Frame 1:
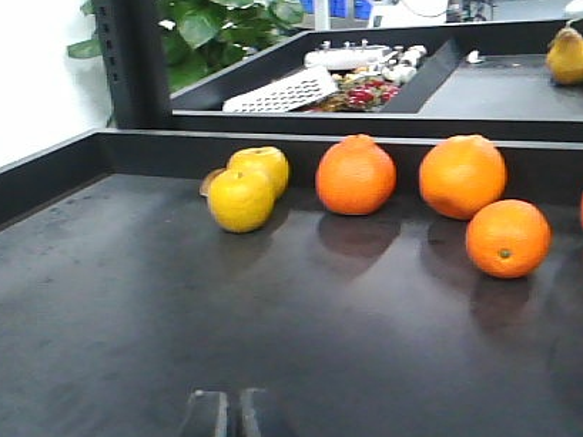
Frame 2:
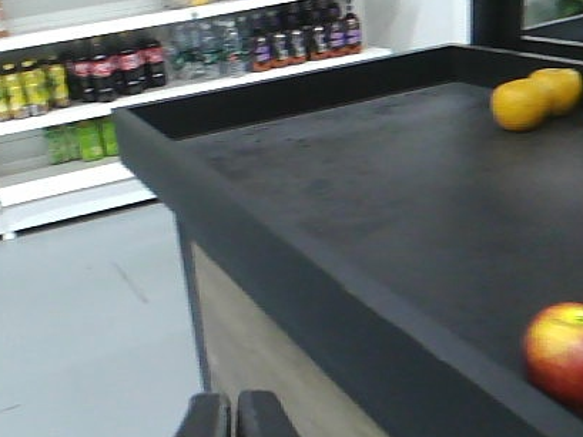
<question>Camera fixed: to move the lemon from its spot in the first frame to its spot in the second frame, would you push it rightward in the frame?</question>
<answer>yes</answer>
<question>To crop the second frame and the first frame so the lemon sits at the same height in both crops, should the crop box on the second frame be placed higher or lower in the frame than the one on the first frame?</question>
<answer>higher</answer>
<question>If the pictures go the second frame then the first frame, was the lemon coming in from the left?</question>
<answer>no</answer>
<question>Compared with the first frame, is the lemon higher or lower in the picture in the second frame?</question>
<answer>higher</answer>
